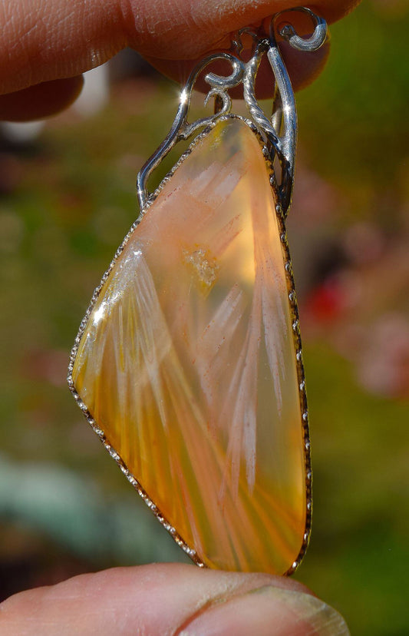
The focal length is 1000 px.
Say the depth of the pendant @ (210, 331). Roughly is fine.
approximately 4 inches
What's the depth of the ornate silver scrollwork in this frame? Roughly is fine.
approximately 5 inches
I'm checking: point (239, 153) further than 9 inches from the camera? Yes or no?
no
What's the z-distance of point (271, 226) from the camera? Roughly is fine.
approximately 4 inches
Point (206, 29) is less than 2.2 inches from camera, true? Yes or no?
no
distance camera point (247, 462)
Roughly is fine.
approximately 4 inches
